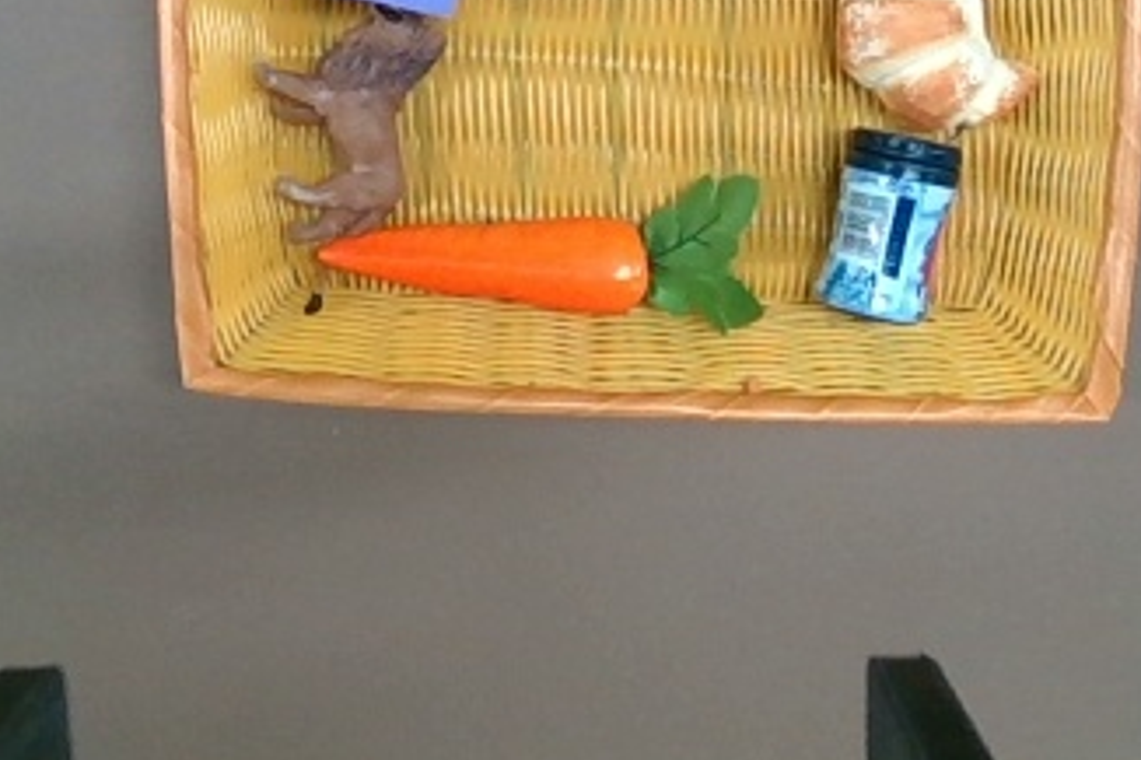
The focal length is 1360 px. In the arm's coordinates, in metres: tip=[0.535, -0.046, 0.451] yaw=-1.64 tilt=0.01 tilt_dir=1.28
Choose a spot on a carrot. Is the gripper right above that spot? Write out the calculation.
Carrot: pixel (600, 267)
Spot straight below the gripper: (540, 206)
Gap right in the image ≈ 0.026 m
Gap up in the image ≈ -0.023 m
Image right, in the arm's axes = (cos(yaw), sin(yaw)) = (cos(-1.64), sin(-1.64)) = (-0.069, -0.998)
Image up, in the arm's axes = (-sin(yaw), cos(yaw)) = (0.998, -0.069)
Move = gap right × image right + gap up × image up = 0.026 × (-0.069, -0.998) + (-0.023) × (0.998, -0.069) = (-0.025, -0.024) m
Target = tip + move = (0.535, -0.046) + (-0.025, -0.024) = (0.510, -0.070) m
Length of the move = √((-0.025)² + (-0.024)²) = 0.035 m
Lined up (within 0.02 m)? 0.035 ≥ 0.02, so no
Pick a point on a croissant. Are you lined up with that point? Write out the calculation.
Croissant: pixel (911, 8)
Spot straight below the gripper: (540, 206)
Gap right in the image ≈ 0.155 m
Gap up in the image ≈ 0.086 m
Image right, in the arm's axes = (cos(yaw), sin(yaw)) = (cos(-1.64), sin(-1.64)) = (-0.069, -0.998)
Image up, in the arm's axes = (-sin(yaw), cos(yaw)) = (0.998, -0.069)
Move = gap right × image right + gap up × image up = 0.155 × (-0.069, -0.998) + 0.086 × (0.998, -0.069) = (0.075, -0.161) m
Target = tip + move = (0.535, -0.046) + (0.075, -0.161) = (0.610, -0.207) m
Length of the move = √(0.075² + (-0.161)²) = 0.178 m
Lined up (within 0.02 m)? 0.178 ≥ 0.02, so no
